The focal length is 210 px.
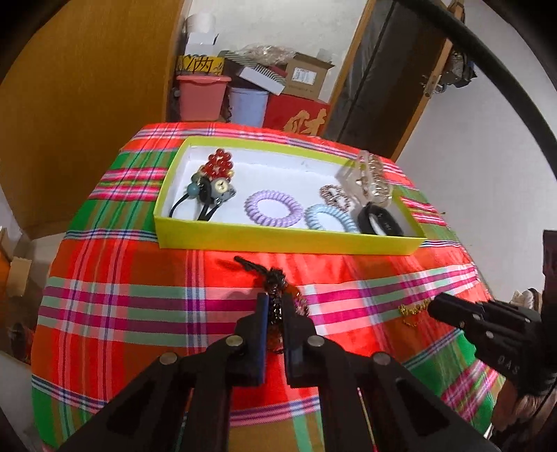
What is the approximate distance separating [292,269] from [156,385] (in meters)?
0.138

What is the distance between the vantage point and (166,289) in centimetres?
13.4

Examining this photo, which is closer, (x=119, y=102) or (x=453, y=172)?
(x=119, y=102)

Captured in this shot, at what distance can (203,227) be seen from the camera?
0.472 feet

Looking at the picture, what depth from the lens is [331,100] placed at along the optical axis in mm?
1110

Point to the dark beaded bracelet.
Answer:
[275, 289]

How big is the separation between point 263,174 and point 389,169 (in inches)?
12.92

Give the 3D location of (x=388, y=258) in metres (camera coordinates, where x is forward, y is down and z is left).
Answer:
(0.216, 0.019, -0.126)

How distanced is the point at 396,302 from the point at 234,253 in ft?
0.518

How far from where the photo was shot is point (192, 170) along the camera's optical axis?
0.758 ft

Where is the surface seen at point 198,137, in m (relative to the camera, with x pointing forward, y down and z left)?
(0.230, -0.129, 0.095)

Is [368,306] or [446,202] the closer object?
[368,306]

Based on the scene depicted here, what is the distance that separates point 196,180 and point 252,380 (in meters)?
0.177

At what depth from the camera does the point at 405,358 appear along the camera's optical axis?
0.139 m

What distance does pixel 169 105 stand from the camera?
538 mm

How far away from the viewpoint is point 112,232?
0.485 feet

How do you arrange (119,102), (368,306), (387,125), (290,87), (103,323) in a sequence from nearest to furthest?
(103,323) < (368,306) < (119,102) < (290,87) < (387,125)

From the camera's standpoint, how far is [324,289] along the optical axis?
0.169 metres
